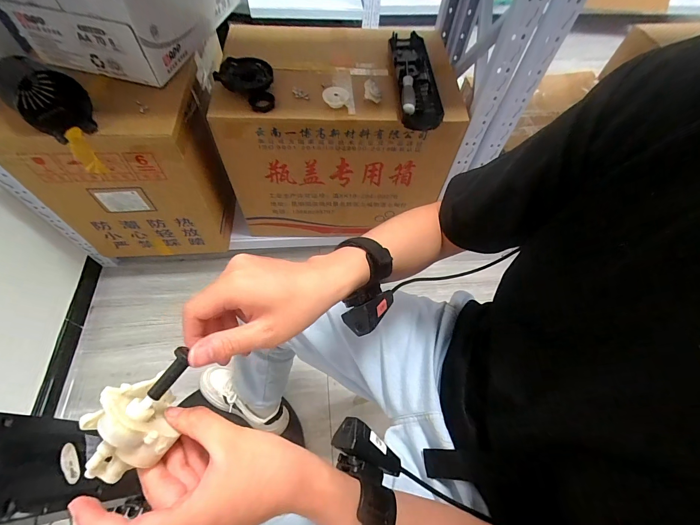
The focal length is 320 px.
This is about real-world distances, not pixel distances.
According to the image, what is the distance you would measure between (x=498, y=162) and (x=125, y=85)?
91.5cm

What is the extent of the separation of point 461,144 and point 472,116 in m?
0.077

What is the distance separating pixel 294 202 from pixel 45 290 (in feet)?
2.634

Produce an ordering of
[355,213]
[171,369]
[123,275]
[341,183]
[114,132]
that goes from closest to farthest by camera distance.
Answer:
1. [171,369]
2. [114,132]
3. [341,183]
4. [355,213]
5. [123,275]

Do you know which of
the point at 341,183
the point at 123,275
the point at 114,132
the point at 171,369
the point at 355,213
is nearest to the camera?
the point at 171,369

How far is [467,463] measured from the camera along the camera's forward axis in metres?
0.367

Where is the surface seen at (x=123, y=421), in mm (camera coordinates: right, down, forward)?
(-147, 103, 208)

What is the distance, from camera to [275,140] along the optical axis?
76.2 cm

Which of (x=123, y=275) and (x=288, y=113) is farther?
(x=123, y=275)

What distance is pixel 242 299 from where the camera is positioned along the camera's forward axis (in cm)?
23.2

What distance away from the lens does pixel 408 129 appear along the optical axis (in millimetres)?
708

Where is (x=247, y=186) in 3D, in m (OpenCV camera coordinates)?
(-0.287, -0.211, 0.902)

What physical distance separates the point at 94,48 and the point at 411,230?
2.863ft

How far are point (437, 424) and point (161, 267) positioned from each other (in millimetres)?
1150

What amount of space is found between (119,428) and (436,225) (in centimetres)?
34.4

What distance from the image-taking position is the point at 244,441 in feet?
0.767

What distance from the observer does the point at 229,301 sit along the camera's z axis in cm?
23.2

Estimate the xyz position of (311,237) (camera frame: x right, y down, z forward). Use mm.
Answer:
(-131, -88, 1107)

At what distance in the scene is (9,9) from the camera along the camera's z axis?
72.2 cm

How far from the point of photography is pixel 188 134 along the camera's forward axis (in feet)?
2.384

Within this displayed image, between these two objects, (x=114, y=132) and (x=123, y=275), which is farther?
(x=123, y=275)

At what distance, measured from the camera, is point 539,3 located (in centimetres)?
54.3

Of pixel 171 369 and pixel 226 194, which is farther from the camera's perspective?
pixel 226 194
